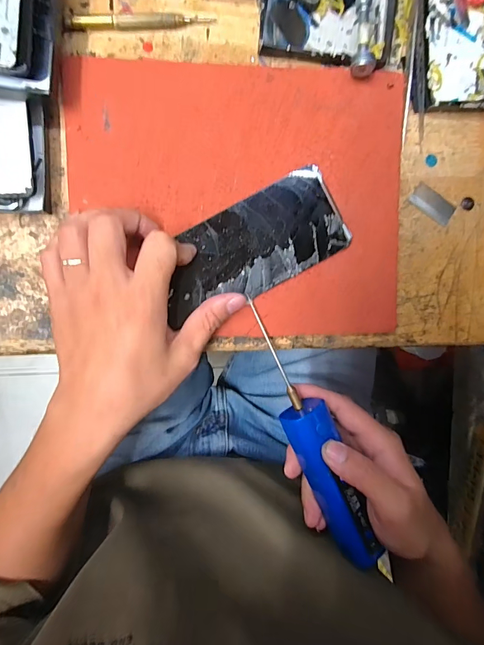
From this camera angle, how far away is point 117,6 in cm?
27.6

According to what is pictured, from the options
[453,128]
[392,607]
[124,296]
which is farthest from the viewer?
[453,128]

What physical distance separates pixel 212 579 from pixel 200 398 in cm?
21.9

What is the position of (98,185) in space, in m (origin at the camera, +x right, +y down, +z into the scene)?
(-0.107, -0.102, 0.284)

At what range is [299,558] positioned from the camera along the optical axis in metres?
0.30

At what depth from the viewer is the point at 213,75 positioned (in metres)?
0.28

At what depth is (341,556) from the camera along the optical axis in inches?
12.09

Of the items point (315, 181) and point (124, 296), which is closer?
point (124, 296)

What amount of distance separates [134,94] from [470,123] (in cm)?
26.3

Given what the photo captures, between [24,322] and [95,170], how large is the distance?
126 millimetres

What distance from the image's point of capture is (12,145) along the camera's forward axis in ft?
0.86

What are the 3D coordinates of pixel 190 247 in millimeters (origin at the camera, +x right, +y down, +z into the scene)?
(-37, -54, 275)

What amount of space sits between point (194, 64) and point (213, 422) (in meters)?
0.36

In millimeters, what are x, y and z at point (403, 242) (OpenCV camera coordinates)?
(132, -66, 314)

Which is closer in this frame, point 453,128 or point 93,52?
point 93,52

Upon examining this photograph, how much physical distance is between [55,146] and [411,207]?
0.28m

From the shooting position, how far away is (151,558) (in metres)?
0.28

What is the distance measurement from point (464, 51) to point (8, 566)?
0.52m

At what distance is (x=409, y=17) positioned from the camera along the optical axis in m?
0.29

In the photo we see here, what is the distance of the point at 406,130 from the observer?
0.30 m

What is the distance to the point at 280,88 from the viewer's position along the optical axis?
11.35 inches

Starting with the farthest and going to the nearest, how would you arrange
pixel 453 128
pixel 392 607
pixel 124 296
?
pixel 453 128, pixel 392 607, pixel 124 296
